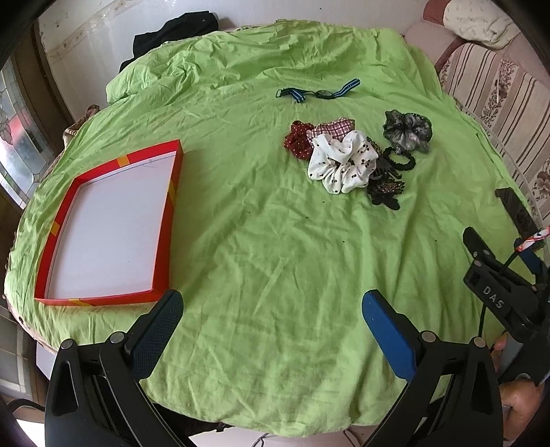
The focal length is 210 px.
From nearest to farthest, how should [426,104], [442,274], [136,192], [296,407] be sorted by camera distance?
[296,407]
[442,274]
[136,192]
[426,104]

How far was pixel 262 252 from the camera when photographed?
0.218 metres

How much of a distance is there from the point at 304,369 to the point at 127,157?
420mm

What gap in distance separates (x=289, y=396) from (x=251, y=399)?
0.112 feet

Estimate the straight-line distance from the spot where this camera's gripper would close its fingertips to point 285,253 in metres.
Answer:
0.087

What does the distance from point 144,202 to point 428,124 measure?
1.571 feet

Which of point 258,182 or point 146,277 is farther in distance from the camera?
point 258,182

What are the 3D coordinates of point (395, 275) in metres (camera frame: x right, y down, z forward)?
(0.123, 0.046, 0.185)

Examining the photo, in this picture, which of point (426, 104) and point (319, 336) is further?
point (426, 104)

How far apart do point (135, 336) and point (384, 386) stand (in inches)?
7.83

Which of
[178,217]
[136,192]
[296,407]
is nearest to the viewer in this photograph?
[296,407]

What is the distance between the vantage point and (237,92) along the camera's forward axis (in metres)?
0.448

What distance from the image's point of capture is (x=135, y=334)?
0.207ft

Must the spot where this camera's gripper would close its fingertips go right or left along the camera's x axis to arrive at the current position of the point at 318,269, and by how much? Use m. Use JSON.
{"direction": "right", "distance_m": 0.045}

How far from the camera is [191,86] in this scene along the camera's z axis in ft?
1.589

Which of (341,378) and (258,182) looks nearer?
(341,378)

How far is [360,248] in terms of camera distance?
21.3 cm

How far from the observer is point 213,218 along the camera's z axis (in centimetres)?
24.7

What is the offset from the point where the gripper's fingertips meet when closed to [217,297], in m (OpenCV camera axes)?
(-0.054, 0.030, 0.061)

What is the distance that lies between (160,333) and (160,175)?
28.4 centimetres

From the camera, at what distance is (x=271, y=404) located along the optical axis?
0.140 meters

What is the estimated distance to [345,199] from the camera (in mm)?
258

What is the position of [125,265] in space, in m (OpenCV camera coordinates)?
(-0.180, 0.044, 0.209)

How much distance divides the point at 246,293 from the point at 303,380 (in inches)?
3.87

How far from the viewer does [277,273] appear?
20.3 cm

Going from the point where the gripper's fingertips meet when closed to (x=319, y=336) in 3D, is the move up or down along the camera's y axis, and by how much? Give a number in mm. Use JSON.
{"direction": "down", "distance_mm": 60}

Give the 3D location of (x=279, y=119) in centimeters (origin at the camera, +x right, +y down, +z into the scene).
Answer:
(1.1, -21.1, 36.4)
